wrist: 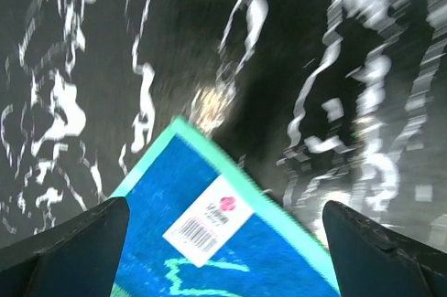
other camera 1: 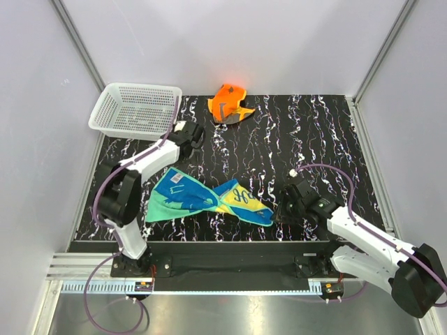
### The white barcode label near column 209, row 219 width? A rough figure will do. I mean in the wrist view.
roughly 3 cm

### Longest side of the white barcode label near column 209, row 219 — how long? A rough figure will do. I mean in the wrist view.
roughly 5 cm

